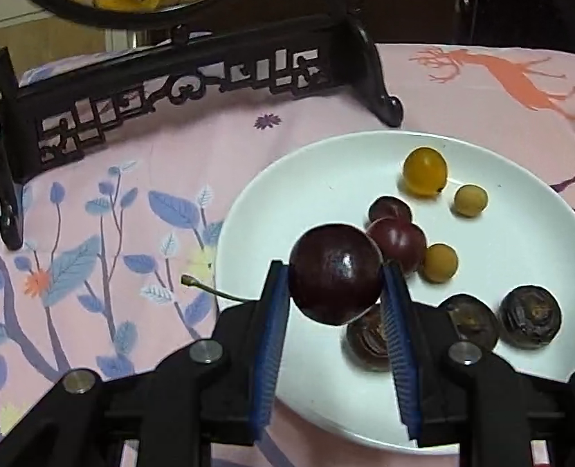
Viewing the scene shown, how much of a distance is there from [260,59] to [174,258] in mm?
207

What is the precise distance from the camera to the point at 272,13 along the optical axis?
990mm

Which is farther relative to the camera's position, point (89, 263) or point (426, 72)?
point (426, 72)

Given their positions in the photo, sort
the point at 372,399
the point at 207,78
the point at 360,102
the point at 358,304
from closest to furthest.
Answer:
the point at 358,304
the point at 372,399
the point at 207,78
the point at 360,102

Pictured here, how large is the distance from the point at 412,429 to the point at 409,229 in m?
0.193

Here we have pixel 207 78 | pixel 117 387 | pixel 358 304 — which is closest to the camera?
pixel 117 387

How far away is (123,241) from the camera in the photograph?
0.303 m

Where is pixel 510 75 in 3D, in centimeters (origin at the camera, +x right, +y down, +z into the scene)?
(29.4, -20.3, 47.7)

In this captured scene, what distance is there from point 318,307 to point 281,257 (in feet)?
0.546

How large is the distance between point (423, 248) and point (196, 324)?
149mm

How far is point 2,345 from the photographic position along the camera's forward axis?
9.60 inches

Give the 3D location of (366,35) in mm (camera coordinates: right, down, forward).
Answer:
(75, -192, 378)

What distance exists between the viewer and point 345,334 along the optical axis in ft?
0.815

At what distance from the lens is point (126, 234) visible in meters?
0.306

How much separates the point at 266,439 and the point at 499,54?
0.574m

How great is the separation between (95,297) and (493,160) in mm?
320

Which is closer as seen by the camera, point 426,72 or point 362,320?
point 362,320

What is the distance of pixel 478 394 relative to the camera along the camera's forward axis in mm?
69

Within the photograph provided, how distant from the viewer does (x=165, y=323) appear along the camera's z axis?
0.854 ft

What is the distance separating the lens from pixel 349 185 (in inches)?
12.99

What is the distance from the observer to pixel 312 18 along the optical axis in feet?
1.213

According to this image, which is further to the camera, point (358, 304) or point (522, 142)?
point (522, 142)

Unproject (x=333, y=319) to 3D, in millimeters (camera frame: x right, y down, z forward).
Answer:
(13, 25, 120)
